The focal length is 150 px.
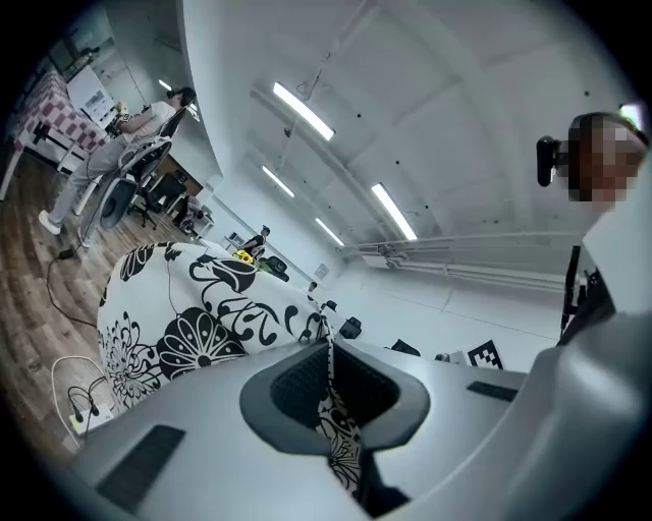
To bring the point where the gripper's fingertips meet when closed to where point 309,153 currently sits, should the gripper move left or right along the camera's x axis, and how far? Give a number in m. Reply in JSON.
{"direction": "left", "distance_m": 0.494}

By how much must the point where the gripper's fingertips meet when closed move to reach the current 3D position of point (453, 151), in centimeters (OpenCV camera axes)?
(188.3, -173.7, 153.0)

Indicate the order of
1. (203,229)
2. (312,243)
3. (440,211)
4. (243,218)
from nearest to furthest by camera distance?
(440,211)
(203,229)
(243,218)
(312,243)

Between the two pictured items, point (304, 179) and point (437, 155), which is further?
point (304, 179)

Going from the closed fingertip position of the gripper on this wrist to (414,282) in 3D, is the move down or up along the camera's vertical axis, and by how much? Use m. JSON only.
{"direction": "down", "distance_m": 0.446}

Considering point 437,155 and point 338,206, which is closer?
point 437,155

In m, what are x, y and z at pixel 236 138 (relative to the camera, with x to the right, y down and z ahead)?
(-2.630, -3.521, 3.304)

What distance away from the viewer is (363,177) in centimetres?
313.7

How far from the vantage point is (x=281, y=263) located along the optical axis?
207.5 cm

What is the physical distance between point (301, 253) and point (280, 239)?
91.8 centimetres

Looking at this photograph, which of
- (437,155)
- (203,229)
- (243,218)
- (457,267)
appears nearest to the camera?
(437,155)

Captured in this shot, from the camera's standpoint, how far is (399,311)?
3.181 m

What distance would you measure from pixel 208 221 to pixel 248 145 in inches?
109.17

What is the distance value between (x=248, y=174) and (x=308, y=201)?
8.594 ft

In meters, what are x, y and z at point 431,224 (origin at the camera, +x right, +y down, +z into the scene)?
(2.230, -0.818, 2.947)

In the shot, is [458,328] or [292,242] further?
[292,242]

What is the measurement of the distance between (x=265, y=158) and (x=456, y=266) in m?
5.507

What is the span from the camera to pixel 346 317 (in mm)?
4248

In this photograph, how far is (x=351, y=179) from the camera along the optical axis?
3076 mm

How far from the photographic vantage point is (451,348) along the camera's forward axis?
76.20 inches

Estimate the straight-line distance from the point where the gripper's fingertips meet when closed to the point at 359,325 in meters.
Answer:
3.876

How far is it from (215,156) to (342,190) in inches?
145.49

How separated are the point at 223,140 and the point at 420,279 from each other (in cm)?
613.1

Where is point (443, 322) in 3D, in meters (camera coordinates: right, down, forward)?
(2.097, 1.108, 2.330)

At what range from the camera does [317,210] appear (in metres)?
4.824

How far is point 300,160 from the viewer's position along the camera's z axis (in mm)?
3691

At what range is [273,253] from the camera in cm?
533.0
